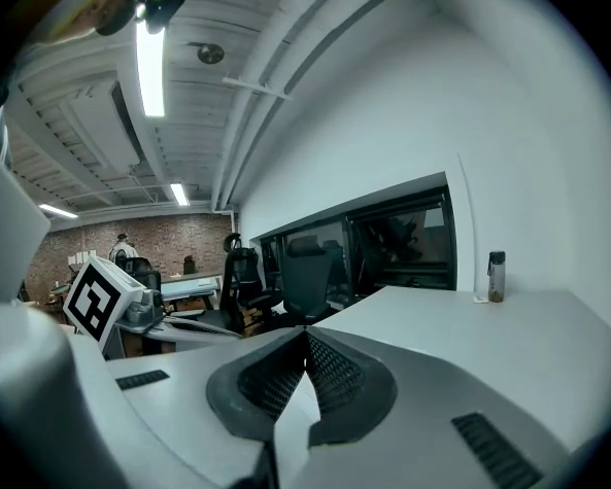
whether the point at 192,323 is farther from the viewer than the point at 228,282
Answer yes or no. no
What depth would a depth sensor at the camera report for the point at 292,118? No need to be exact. 5 feet.
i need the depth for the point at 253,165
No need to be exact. Looks like 9 feet.
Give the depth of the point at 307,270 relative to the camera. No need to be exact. The point at 307,270 sits about 4 feet away.
